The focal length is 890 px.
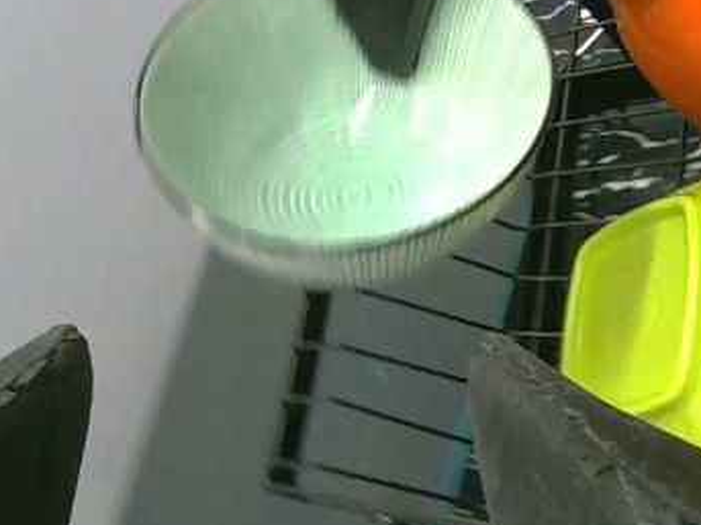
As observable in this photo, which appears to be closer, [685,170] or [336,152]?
[336,152]

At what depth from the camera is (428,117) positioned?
272 mm

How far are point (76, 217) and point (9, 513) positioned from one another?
2.031 feet

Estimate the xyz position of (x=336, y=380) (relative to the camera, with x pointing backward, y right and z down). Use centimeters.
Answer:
(-60.5, -1.1, 8.0)

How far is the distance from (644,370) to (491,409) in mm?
123

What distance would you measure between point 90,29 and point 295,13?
0.467 metres

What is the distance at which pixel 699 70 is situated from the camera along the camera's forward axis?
0.269 meters

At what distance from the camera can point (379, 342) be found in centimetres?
59.4

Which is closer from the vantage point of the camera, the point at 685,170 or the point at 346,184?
the point at 346,184

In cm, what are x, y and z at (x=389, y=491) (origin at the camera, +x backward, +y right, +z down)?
(-55.0, 2.3, 14.0)

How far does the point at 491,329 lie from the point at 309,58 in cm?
30.3

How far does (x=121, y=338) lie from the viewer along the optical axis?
73.3 centimetres

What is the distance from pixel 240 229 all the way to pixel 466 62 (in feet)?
0.301

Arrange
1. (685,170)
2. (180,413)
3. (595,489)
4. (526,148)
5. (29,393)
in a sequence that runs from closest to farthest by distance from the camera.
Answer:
(595,489) < (29,393) < (526,148) < (685,170) < (180,413)

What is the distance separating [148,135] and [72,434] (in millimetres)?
119

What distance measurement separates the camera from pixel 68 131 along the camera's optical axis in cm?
67.8

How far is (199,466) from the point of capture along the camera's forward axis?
66.0cm

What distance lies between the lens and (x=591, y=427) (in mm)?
100

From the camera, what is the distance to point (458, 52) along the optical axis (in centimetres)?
26.6

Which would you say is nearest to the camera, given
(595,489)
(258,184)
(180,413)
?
(595,489)

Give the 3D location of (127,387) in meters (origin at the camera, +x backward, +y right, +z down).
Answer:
(-0.740, -0.189, 0.105)

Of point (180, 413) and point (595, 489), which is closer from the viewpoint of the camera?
point (595, 489)

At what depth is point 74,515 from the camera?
2.355 feet
